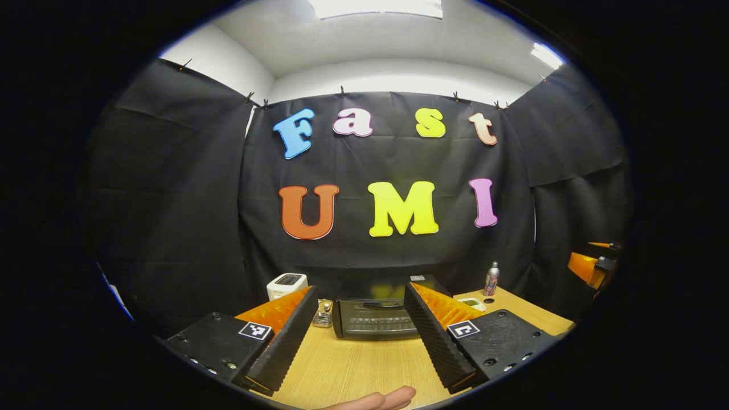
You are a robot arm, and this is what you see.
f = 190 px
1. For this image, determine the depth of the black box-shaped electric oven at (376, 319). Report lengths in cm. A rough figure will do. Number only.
41
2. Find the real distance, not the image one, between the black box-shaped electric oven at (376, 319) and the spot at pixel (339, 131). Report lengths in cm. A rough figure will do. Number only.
98
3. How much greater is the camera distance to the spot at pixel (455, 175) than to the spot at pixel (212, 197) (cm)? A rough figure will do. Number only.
19
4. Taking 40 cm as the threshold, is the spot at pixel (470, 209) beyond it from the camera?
yep
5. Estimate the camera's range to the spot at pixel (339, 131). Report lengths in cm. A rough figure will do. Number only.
92
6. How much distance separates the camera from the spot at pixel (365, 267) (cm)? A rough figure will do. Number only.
80
